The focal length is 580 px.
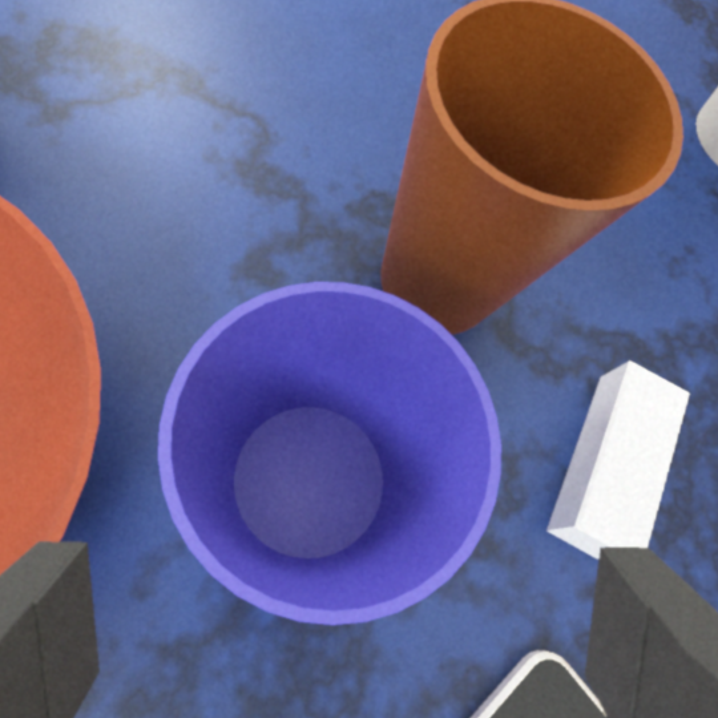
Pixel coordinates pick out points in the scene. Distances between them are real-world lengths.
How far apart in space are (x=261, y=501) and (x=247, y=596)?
0.08 metres

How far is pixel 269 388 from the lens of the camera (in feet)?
0.68

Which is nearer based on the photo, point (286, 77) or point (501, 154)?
point (501, 154)

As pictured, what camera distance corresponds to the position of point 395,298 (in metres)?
0.17

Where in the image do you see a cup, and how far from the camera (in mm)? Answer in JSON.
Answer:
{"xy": [330, 452], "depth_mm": 230}

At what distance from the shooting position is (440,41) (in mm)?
164

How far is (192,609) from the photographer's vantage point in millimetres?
206

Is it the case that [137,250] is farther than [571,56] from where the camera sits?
Yes

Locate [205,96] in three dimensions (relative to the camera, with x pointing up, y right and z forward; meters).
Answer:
(0.129, -0.076, 0.284)

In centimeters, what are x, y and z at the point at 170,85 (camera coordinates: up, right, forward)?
(13.4, -9.2, 28.2)

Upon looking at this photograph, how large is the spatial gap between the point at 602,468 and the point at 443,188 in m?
0.13

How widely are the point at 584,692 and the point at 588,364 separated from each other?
13.4 cm

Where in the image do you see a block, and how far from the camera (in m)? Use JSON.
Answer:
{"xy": [620, 462], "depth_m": 0.228}

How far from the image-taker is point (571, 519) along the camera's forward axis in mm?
222

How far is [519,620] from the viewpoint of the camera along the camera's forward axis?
22.4 centimetres

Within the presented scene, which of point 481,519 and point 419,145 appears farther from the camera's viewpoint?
point 419,145

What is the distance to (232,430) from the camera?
0.20m

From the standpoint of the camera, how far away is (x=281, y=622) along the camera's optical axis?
0.687ft

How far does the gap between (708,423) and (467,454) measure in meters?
0.16
